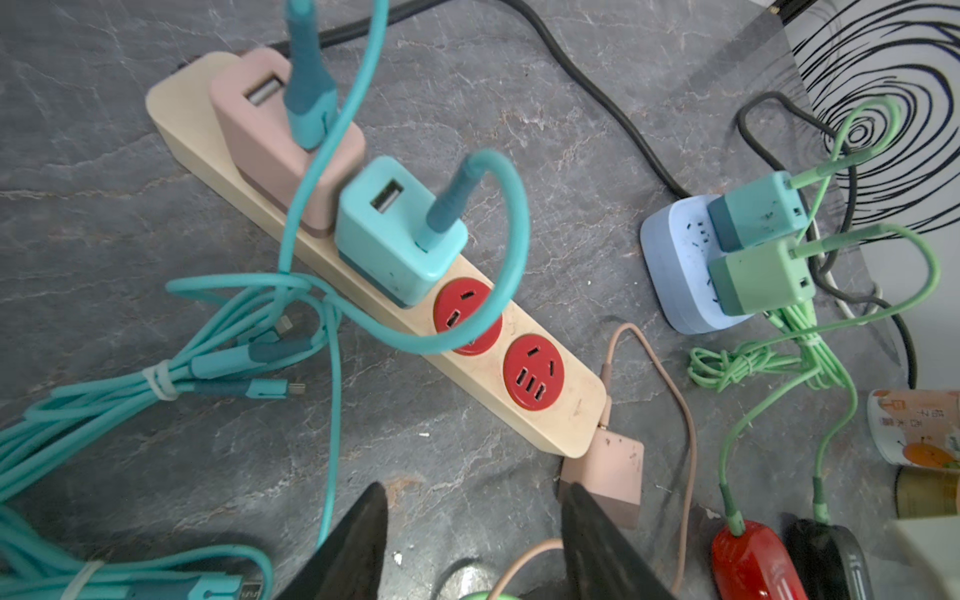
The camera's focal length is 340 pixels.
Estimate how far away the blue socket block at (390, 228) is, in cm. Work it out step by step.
Actual size ≈ 4.0 cm
Edge pixels: (344, 188), (443, 274)
Size in pixels = √((443 - 344)² + (274 - 188)²) = 131 px
Distance from the camera = focal length × actual size / size in pixels = 340 × 4.0 / 131 = 10.4 cm
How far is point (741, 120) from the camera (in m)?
0.371
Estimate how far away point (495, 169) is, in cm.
7.4
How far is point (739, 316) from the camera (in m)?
0.254
